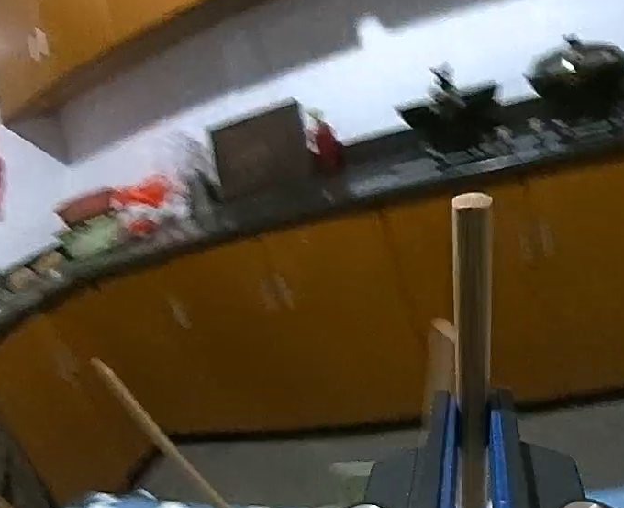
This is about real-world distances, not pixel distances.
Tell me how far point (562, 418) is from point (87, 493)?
1584mm

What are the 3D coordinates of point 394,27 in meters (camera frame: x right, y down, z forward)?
(0.253, -0.789, 1.853)

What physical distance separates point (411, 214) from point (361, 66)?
0.754 m

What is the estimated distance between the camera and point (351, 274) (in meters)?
1.569

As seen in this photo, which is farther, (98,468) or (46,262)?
(46,262)

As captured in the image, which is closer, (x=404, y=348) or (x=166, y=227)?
(x=404, y=348)

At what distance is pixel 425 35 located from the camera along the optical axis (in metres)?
1.820

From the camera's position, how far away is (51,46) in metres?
2.028

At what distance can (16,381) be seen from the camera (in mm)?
1604

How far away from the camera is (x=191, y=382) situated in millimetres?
1966

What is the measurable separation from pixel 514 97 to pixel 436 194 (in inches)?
24.49

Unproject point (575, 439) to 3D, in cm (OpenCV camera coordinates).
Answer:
(68.7, 50.7, 134.3)

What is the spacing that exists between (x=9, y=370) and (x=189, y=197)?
1.020 m

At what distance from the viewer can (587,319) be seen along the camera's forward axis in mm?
1358

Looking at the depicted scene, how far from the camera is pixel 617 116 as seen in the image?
1386 millimetres

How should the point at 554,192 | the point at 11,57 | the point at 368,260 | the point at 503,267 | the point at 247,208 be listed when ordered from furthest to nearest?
the point at 11,57, the point at 247,208, the point at 368,260, the point at 503,267, the point at 554,192

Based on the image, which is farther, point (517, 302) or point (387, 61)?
point (387, 61)

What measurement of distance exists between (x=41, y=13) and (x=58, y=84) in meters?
0.314

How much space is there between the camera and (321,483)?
1594mm

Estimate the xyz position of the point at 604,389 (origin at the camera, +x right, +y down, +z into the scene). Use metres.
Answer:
(0.810, 0.392, 1.414)

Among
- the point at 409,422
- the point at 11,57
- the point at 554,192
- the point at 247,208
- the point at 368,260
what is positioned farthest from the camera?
the point at 11,57

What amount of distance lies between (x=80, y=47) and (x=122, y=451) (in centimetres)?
148.4

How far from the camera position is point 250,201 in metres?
1.995
